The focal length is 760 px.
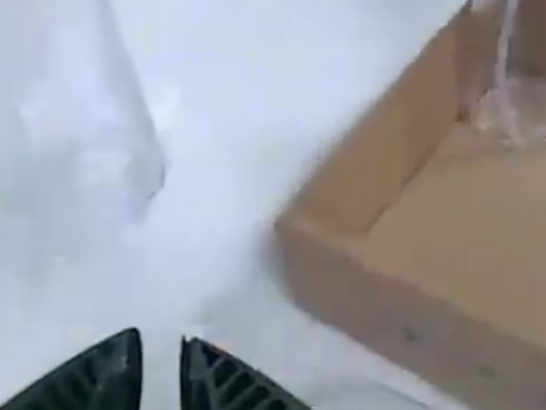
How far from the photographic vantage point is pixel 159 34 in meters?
0.398

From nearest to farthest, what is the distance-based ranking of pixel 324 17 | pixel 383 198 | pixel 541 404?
pixel 541 404, pixel 383 198, pixel 324 17

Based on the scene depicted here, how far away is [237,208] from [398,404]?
0.345 feet

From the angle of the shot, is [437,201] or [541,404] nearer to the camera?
[541,404]

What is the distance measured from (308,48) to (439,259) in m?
0.137

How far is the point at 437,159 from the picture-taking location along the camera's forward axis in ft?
1.023

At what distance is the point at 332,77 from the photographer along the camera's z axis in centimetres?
35.6

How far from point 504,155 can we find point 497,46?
0.042 meters

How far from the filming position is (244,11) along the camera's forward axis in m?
0.399

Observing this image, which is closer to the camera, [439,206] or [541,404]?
[541,404]

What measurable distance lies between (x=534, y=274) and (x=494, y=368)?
5.9 centimetres

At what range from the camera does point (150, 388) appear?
0.265 m

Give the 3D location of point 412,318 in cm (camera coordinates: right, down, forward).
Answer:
(4.2, 3.5, 23.9)

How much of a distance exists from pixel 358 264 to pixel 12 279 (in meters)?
0.152

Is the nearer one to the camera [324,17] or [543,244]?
[543,244]

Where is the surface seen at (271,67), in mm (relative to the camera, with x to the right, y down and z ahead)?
(-1, -65, 368)

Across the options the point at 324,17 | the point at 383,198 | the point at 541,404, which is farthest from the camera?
the point at 324,17

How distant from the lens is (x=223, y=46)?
0.384 meters

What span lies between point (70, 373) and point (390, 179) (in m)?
0.190

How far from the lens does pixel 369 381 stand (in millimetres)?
256

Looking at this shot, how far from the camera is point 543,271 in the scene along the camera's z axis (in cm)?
27.5

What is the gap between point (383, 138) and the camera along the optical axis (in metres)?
0.273

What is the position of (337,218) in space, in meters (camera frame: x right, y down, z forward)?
(0.022, 0.005, 0.270)
